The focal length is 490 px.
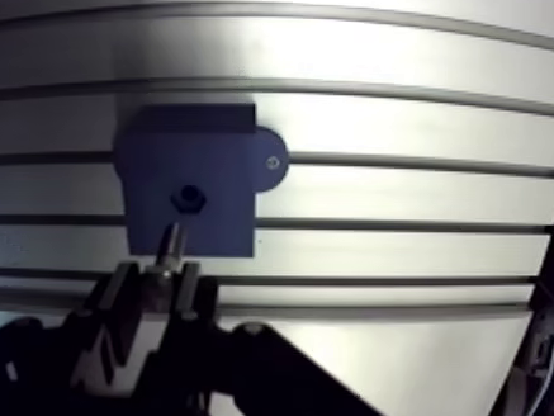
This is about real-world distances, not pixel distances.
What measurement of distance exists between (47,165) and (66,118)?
1.58 inches

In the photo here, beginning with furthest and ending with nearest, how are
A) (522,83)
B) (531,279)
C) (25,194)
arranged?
(531,279) > (25,194) > (522,83)

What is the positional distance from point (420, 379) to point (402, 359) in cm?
3.5

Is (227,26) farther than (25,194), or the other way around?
(25,194)

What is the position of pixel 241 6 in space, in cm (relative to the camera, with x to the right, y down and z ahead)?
(-2.1, -12.9, 29.2)

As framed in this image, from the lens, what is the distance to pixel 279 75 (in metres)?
0.30

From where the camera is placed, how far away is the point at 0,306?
1.181ft

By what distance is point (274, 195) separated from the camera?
34.2 centimetres

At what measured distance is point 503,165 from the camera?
1.129 ft

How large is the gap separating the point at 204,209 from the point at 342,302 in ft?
0.55

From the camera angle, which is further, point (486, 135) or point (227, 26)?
point (486, 135)

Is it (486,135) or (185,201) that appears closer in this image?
(185,201)

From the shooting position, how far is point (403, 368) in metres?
0.40

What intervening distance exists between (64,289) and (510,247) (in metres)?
0.37

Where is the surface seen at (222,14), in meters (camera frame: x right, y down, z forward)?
(-0.033, -0.124, 0.292)

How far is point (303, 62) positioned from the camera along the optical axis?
0.30 metres

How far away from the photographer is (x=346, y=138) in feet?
1.07

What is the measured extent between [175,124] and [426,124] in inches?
6.74

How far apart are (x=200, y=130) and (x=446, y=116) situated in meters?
0.17

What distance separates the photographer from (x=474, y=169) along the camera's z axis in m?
0.34

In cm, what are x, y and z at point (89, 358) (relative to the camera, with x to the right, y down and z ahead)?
(-4.9, 3.9, 11.7)

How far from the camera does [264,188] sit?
32.6cm

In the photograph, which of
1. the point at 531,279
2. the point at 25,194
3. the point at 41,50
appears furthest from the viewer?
the point at 531,279
